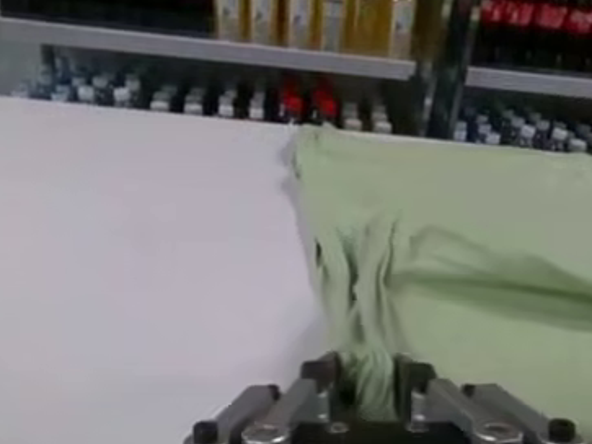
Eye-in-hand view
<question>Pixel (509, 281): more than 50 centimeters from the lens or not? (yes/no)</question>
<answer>No.</answer>
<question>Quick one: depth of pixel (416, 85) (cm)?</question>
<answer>Around 114.8 centimeters.</answer>
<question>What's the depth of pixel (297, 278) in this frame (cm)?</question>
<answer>Around 30.1 centimeters.</answer>
